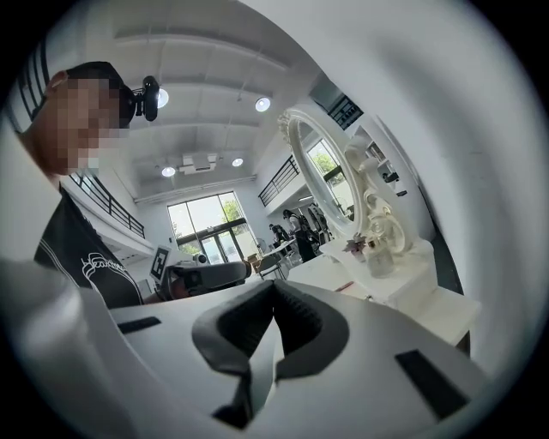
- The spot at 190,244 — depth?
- approx. 185.7 in
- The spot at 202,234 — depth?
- approx. 201.0 in
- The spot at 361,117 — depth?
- approx. 95.7 in
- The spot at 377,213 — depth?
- approx. 12.0 in
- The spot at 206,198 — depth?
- approx. 223.0 in
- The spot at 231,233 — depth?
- approx. 225.8 in
